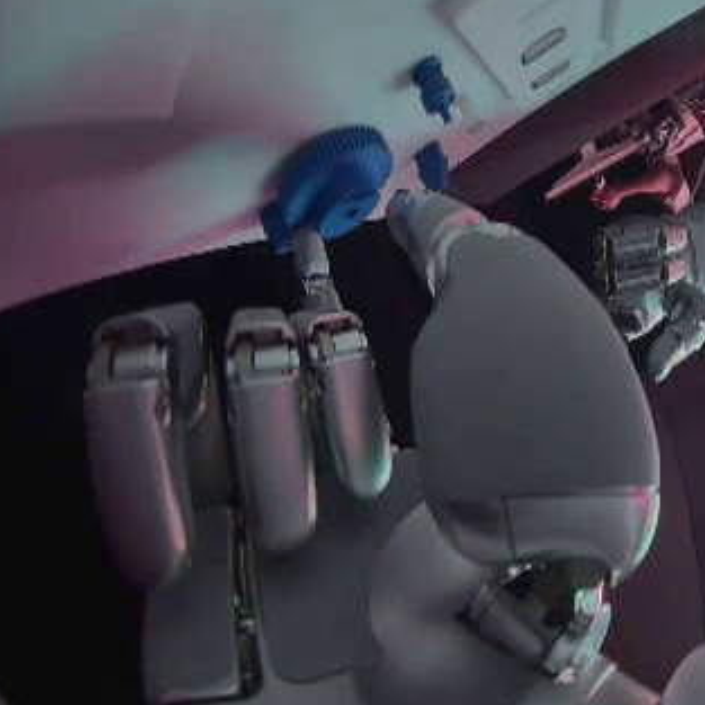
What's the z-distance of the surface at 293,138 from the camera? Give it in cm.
~10.7 cm
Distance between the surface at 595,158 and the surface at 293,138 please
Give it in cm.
~163.5 cm
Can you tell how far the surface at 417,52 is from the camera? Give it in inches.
~3.3 in
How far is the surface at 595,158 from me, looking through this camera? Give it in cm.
~102.1 cm
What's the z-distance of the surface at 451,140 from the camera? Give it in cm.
~17.7 cm
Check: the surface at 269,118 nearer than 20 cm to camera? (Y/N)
Y
